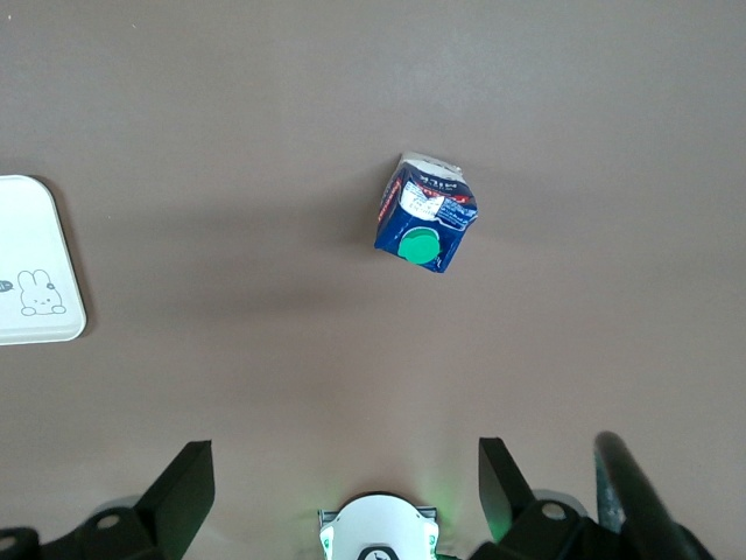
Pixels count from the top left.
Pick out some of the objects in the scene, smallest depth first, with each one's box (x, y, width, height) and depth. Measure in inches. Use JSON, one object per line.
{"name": "blue milk carton", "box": [374, 153, 104, 120], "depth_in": 14.1}
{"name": "white plastic tray", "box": [0, 176, 86, 169], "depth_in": 23.4}

